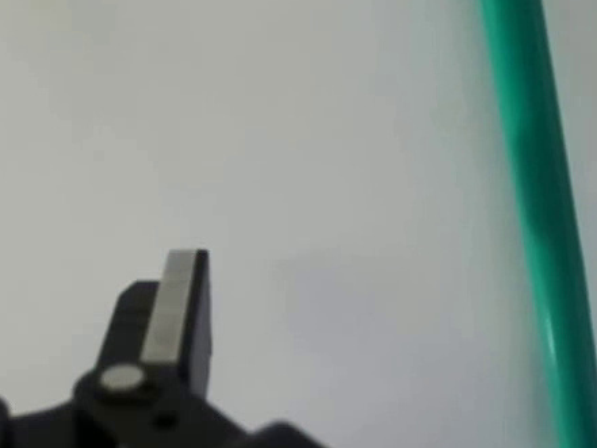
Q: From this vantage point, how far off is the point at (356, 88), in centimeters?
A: 15.9 centimeters from the camera.
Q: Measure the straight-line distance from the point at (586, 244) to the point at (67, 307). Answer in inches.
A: Somewhere around 3.9 inches.
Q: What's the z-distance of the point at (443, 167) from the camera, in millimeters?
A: Depth: 167 millimeters.
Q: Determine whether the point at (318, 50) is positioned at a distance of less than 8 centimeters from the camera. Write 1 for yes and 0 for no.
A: 0
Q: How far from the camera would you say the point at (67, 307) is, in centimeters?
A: I'd estimate 17.8 centimeters.
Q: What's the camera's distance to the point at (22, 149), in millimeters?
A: Somewhere near 163 millimeters.
